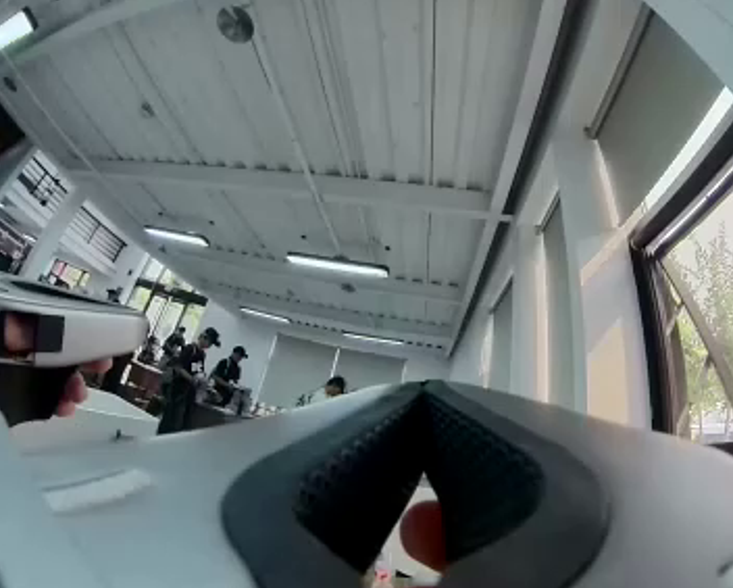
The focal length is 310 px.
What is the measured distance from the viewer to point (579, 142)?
3.786 ft

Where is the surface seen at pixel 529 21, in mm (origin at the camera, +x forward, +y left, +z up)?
(1008, -746, 1278)

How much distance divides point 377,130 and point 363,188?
1.815 ft

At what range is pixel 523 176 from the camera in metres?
1.83

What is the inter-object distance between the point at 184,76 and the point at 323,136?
116.9 cm

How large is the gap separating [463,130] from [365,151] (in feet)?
2.49

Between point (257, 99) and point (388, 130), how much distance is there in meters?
0.97

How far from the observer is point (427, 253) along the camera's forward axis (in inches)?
129.99

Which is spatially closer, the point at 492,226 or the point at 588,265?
the point at 588,265

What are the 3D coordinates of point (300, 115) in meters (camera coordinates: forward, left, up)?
(1.999, 0.502, 1.227)

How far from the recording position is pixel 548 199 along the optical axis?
167.0 cm

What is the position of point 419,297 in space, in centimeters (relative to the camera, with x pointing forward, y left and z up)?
(400.1, -67.0, -5.0)

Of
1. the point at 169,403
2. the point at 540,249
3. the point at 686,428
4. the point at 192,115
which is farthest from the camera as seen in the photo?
the point at 169,403

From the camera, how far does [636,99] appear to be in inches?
30.71

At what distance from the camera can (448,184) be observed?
2280 millimetres

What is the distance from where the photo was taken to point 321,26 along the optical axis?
133.9cm

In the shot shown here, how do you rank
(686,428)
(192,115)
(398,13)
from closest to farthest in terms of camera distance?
(686,428), (398,13), (192,115)

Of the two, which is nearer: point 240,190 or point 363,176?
point 363,176

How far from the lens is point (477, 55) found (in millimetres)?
1265

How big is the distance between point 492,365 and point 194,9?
387.7 cm

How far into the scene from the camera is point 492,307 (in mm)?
3335

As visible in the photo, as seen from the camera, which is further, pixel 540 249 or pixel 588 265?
pixel 540 249

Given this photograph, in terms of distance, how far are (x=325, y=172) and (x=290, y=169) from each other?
33.1 cm
